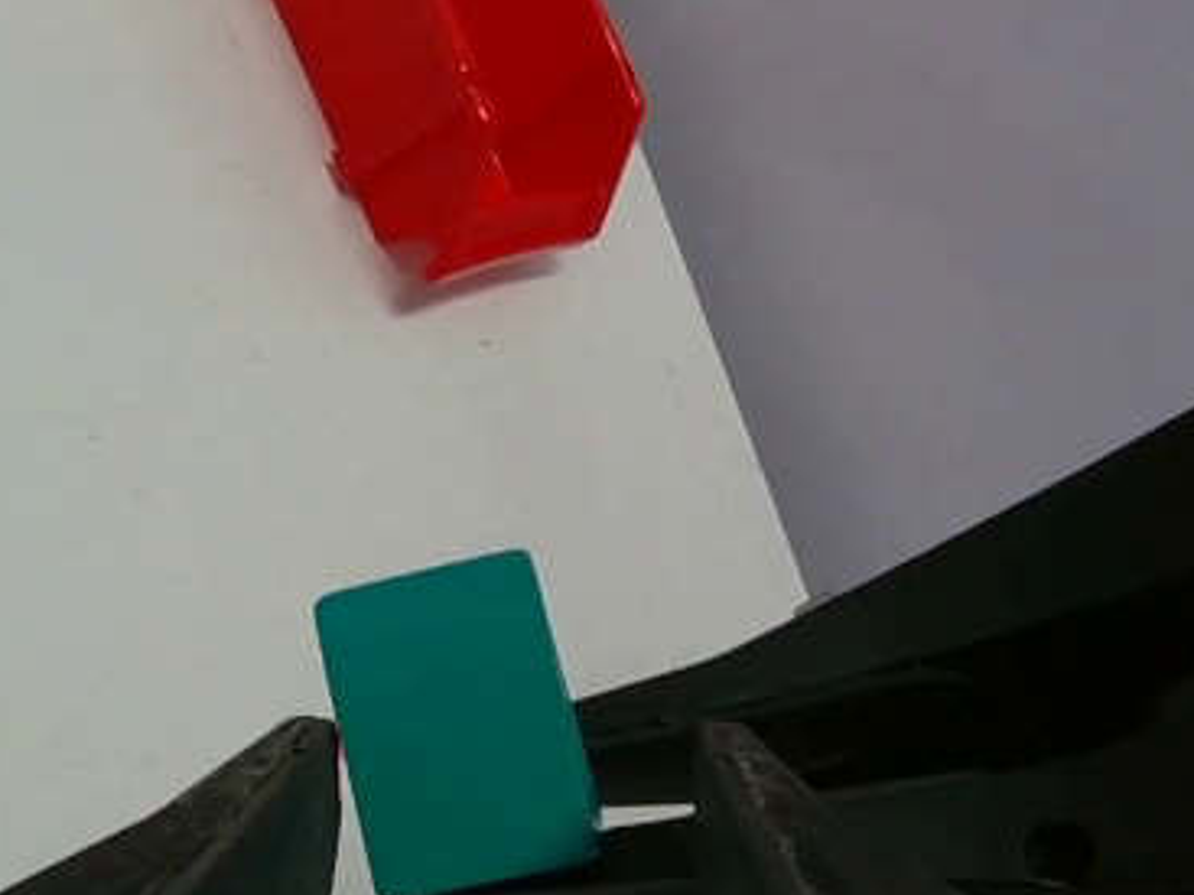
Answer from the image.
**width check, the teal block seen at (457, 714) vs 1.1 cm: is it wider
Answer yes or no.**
yes

